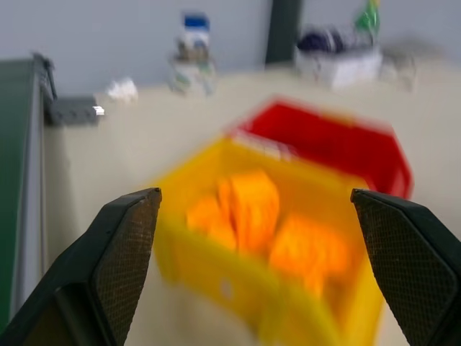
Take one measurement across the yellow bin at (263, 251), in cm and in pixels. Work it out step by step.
Real span ≈ 12.6 cm
Endpoints: (244, 320), (291, 159)
Span in the image = √((291 - 244)² + (320 - 159)²) = 168 px
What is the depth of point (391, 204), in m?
0.081
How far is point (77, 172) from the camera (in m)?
0.323
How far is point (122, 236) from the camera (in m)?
0.069
